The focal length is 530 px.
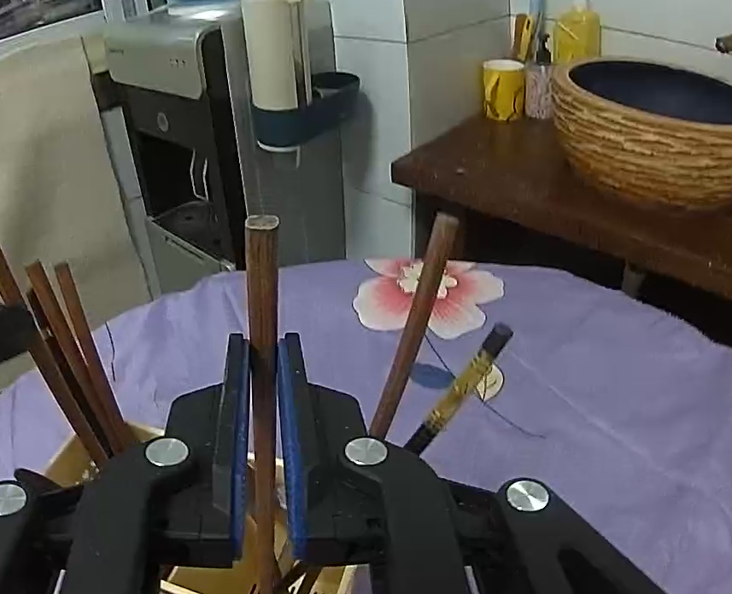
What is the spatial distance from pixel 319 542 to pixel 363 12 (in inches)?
34.14

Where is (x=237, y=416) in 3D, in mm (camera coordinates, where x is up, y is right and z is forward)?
(-23, -23, 94)

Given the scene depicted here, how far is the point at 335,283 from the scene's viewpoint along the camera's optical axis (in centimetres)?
55.6

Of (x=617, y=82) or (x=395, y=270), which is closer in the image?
(x=395, y=270)

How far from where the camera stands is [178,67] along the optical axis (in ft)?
2.282

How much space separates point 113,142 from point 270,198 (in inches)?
14.46

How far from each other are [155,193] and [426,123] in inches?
21.97

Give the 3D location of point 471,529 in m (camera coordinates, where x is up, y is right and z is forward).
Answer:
(-0.038, 0.018, 0.079)

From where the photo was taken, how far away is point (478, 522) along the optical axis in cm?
8.0

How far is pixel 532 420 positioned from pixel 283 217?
2.100 ft

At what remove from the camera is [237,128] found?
0.763 meters

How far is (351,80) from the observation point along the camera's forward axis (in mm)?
811

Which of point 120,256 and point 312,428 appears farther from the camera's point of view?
point 120,256

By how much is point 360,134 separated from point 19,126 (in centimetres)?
64.0

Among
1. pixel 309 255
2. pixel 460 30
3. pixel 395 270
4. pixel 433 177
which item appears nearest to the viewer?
pixel 395 270

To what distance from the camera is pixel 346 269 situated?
1.891 ft

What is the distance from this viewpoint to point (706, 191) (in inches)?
23.00

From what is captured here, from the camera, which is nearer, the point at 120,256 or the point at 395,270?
the point at 395,270

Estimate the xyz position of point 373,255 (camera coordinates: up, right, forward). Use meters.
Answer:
(0.085, 0.016, 1.083)

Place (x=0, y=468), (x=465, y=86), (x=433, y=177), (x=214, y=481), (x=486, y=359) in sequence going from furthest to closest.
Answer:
(x=465, y=86)
(x=433, y=177)
(x=0, y=468)
(x=486, y=359)
(x=214, y=481)

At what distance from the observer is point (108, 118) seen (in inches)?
35.52

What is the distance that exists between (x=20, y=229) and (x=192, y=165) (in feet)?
1.229

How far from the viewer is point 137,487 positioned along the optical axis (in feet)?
0.232
